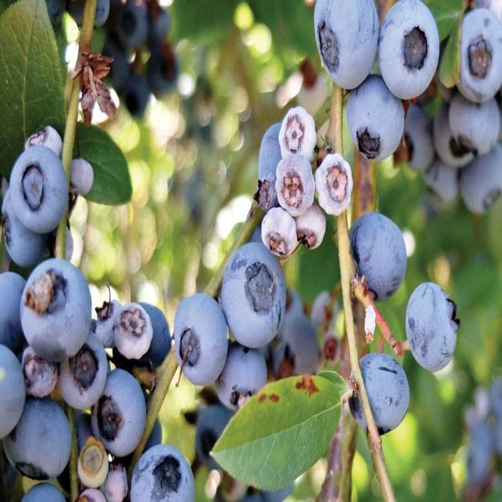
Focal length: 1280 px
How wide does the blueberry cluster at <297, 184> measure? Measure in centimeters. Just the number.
1.3

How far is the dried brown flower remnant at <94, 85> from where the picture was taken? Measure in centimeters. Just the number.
19.6

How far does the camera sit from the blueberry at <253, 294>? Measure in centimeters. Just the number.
18.2

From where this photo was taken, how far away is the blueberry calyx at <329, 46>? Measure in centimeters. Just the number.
18.8

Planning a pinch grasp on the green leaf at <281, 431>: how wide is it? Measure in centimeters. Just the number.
1.2

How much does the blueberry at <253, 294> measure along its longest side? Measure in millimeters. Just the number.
15

